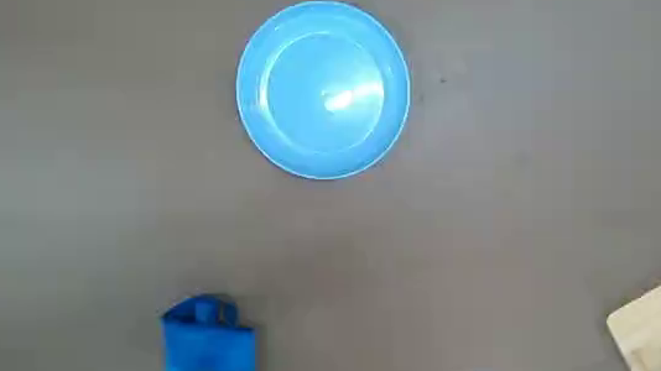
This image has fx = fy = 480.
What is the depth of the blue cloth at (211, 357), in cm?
56.6
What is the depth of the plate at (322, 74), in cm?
53.4
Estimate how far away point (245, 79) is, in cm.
54.8
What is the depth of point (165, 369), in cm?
63.3
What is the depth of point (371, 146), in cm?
57.0
